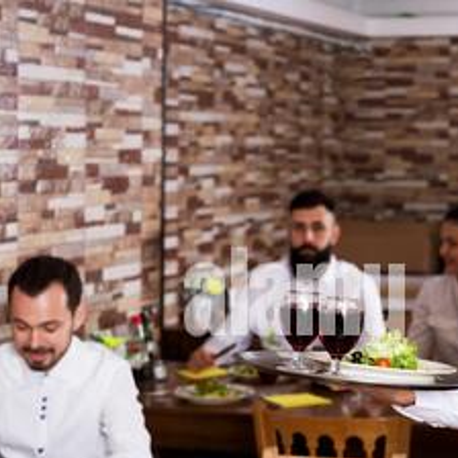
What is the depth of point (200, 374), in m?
4.398
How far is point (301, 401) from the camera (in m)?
4.002
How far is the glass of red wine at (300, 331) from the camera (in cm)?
239.6
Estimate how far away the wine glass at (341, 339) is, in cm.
227.3
